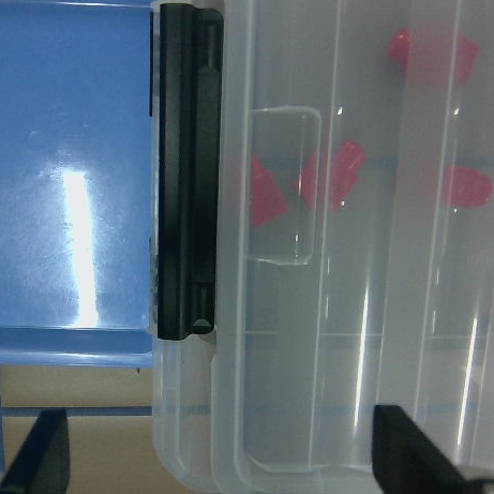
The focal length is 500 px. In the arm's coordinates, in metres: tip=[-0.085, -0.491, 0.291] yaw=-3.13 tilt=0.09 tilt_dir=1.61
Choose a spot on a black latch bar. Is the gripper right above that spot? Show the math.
Black latch bar: at (188, 174)
Where the gripper would land: (199, 295)
Offset right in the image ≈ -0.006 m
Offset up in the image ≈ 0.070 m
Image right, in the arm's axes = (cos(yaw), sin(yaw)) = (cos(-3.13), sin(-3.13)) = (-1.000, -0.012)
Image up, in the arm's axes = (-sin(yaw), cos(yaw)) = (0.012, -1.000)
Move = offset right × image right + offset up × image up = -0.006 × (-1.000, -0.012) + 0.070 × (0.012, -1.000) = (0.007, -0.070) m
Goal = tip + move = (-0.085, -0.491) + (0.007, -0.070) = (-0.078, -0.561) m
Distance to move = √(0.007² + (-0.070)²) = 0.070 m
Lined up (within 0.02 m)? 0.070 ≥ 0.02, so no
